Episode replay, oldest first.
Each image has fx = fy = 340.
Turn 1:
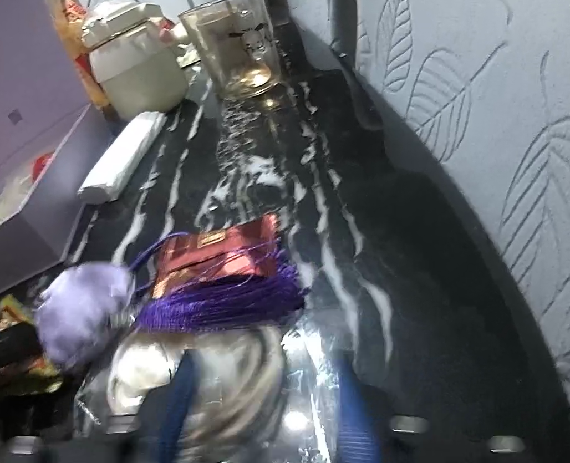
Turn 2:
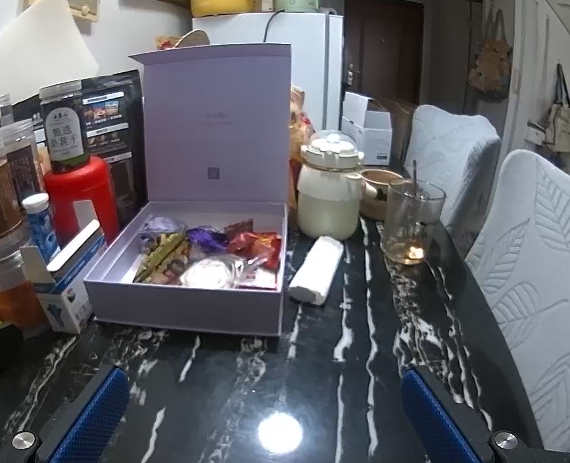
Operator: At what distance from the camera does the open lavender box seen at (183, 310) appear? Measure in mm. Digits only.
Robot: 337
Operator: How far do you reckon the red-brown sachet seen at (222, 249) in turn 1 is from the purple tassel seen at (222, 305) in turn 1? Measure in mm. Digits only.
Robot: 42
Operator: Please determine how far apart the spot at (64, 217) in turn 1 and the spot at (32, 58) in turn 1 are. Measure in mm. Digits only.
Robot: 243
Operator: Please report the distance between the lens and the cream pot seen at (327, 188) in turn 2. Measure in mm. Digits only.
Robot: 479
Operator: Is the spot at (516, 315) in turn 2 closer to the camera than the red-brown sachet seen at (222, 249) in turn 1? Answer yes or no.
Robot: no
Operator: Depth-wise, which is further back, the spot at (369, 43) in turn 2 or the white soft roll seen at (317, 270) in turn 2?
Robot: spot at (369, 43) in turn 2
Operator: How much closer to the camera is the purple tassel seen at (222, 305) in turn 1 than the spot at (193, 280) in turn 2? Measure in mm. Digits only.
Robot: 270
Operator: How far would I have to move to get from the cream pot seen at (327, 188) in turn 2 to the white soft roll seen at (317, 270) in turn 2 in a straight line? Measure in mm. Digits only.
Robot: 122
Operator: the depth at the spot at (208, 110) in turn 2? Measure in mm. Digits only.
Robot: 471
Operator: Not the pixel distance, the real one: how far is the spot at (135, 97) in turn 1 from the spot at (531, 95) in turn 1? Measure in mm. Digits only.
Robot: 375
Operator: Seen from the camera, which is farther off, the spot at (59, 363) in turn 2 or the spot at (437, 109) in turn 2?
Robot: spot at (437, 109) in turn 2
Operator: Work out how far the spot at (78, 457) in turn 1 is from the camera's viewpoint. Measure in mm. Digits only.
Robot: 55
